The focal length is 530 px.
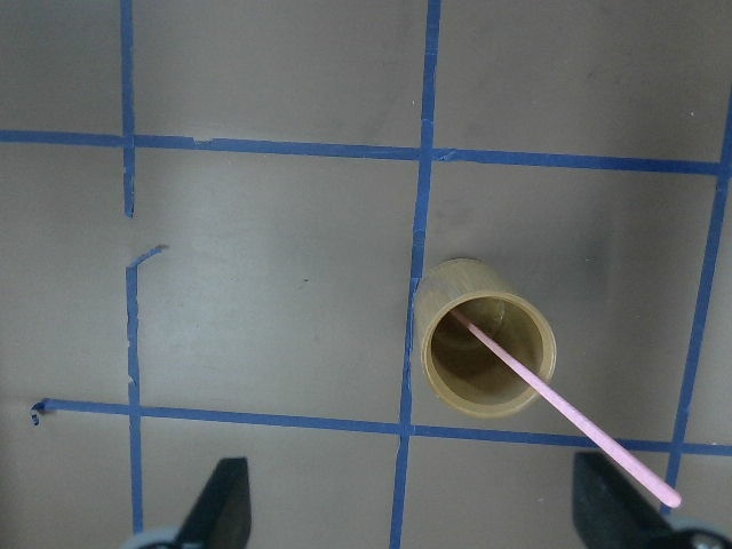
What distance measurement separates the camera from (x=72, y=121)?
437mm

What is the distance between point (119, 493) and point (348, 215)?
33.7 cm

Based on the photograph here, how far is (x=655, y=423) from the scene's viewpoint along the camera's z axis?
456 millimetres

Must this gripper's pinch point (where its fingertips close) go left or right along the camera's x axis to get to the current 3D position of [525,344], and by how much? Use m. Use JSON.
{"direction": "right", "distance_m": 0.097}

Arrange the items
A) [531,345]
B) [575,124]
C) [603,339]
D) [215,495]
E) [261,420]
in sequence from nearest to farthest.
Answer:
[215,495] < [531,345] < [575,124] < [603,339] < [261,420]

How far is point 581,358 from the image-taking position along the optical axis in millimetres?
449

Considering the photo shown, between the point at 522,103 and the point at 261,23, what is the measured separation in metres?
0.213

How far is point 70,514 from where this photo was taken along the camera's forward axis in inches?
19.71

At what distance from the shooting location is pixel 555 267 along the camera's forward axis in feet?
1.434

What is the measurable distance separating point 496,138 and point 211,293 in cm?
26.9

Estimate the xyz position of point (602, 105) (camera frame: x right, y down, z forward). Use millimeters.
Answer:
(182, -131, 413)

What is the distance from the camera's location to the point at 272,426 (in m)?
0.474

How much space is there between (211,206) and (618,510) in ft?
1.279

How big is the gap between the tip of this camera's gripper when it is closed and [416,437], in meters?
0.323

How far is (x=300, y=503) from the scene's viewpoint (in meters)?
0.486

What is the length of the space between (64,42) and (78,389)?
0.970 ft

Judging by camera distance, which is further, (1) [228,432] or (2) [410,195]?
(1) [228,432]

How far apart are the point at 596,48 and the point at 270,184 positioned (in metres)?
0.276

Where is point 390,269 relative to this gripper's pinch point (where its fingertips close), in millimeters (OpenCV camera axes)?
(7, -62, 284)

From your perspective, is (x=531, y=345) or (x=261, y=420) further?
(x=261, y=420)

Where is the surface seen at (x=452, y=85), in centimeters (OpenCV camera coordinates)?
(6.6, -14.8, 41.7)

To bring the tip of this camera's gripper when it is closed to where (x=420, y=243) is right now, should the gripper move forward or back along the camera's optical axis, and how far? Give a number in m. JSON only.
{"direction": "forward", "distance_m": 0.279}

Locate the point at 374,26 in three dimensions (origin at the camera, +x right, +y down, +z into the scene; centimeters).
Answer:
(0.5, -19.2, 41.2)

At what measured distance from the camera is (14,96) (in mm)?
436

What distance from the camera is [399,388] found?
18.20 inches

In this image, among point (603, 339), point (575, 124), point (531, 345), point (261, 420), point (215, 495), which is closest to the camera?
point (215, 495)

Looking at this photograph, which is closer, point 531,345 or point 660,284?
point 531,345
